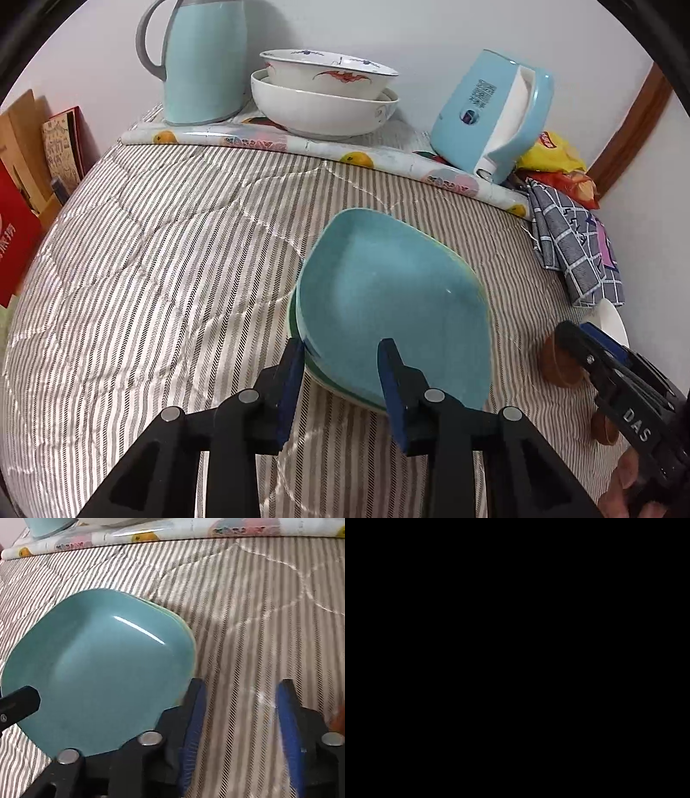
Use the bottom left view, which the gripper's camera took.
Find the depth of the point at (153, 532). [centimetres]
30.9 centimetres
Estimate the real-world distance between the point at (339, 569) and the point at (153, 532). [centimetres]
21.8 centimetres
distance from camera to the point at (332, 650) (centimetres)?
19.3 centimetres
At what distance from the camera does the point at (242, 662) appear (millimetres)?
215 millimetres
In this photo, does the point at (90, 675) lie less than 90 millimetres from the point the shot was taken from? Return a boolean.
false
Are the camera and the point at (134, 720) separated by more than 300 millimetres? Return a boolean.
false
